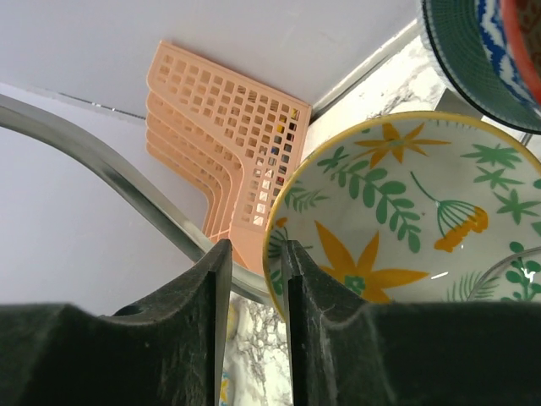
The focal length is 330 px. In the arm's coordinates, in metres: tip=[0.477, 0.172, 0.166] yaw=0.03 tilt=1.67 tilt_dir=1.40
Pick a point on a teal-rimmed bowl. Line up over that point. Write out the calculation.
Teal-rimmed bowl: pixel (473, 59)
Spot straight below the gripper: (347, 275)
Offset right in the image ≈ 0.101 m
Offset up in the image ≈ 0.010 m
Image right, in the arm's axes = (cos(yaw), sin(yaw)) = (cos(0.03), sin(0.03)) = (1.000, 0.030)
Image up, in the arm's axes = (-sin(yaw), cos(yaw)) = (-0.030, 1.000)
Move = offset right × image right + offset up × image up = 0.101 × (1.000, 0.030) + 0.010 × (-0.030, 1.000) = (0.101, 0.013) m
New position = tip + move = (0.477, 0.172) + (0.101, 0.013) = (0.578, 0.185) m
Distance to move = √(0.101² + 0.013²) = 0.102 m
Already lined up (within 0.02 m)? 0.102 ≥ 0.02, so no
